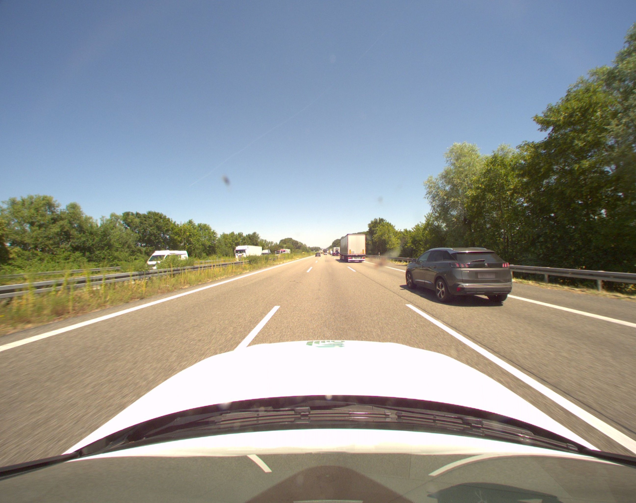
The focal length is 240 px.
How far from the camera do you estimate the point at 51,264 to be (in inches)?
978

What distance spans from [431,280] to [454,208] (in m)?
16.4

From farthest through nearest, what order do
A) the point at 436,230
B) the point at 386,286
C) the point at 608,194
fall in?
1. the point at 436,230
2. the point at 608,194
3. the point at 386,286

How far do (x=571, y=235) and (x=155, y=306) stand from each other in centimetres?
1864

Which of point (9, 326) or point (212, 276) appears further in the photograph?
point (212, 276)

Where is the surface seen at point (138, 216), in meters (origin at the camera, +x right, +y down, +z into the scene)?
(-32.35, -5.82, 41.82)

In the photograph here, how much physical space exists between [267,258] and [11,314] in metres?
26.3

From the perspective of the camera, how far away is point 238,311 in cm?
621

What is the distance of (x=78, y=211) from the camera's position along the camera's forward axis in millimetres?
29306

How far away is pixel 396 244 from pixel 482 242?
28930 millimetres

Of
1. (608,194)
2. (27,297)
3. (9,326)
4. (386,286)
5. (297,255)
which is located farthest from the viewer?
(297,255)

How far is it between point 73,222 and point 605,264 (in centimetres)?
4889

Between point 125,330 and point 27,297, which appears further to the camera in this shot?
point 27,297

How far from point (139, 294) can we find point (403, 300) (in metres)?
9.63

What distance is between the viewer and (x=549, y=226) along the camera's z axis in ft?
44.1

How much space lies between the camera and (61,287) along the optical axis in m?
6.72

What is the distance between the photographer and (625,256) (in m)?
10.5

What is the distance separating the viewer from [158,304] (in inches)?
281

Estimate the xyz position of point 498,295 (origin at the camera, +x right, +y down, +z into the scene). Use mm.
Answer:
(3986, 1006, 5374)

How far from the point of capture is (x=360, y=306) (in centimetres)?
666

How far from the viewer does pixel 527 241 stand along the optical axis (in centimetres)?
1538

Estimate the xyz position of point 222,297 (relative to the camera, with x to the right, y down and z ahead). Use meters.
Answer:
(-3.46, 1.61, 8.21)
